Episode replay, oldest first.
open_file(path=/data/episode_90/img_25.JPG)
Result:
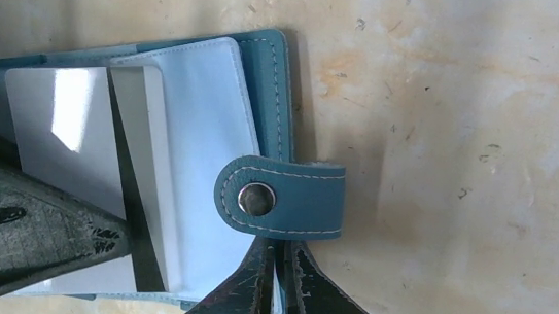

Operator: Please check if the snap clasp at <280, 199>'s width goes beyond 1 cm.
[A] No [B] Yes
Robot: [B]
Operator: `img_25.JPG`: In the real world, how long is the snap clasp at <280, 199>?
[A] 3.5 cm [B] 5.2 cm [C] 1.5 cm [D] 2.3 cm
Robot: [A]
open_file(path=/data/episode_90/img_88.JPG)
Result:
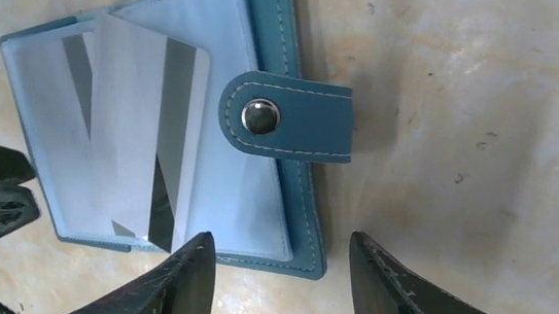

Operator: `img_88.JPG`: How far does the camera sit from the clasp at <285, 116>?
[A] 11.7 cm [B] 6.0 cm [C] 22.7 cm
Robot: [A]
